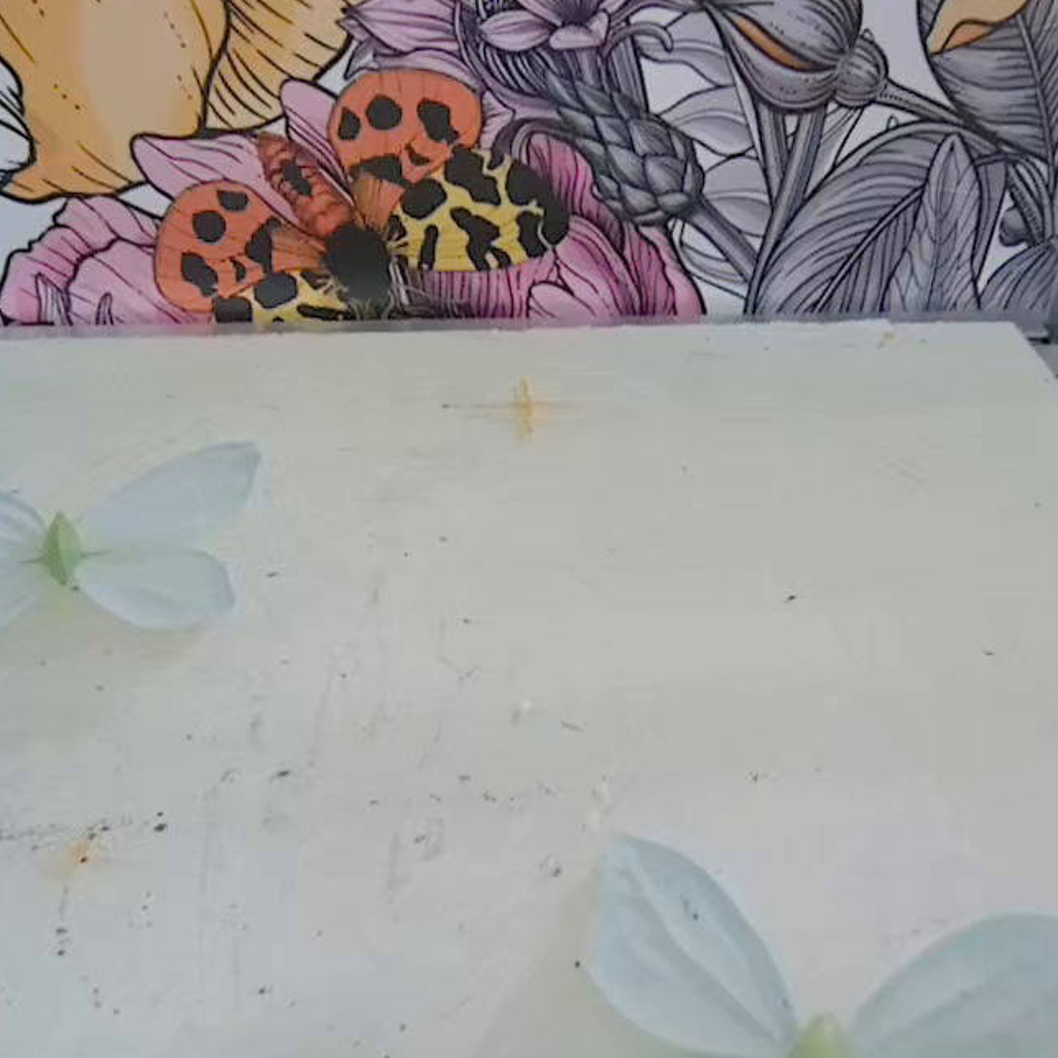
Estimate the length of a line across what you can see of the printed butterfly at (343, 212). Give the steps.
Actual size ~ 13.2 cm
Opposite edges: (163, 293), (485, 149)
Size in pixels = sqrt((485 - 163)**2 + (293 - 149)**2) = 353 px
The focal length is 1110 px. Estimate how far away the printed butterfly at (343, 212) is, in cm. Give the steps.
Distance = focal length * actual size / size in pixels = 1110 * 13.2 / 353 = 41.5 cm
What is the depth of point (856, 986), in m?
0.229
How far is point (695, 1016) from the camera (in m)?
0.221
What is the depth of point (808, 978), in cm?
22.9
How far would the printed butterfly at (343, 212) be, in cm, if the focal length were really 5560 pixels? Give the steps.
Distance = focal length * actual size / size in pixels = 5560 * 13.2 / 353 = 207.9 cm
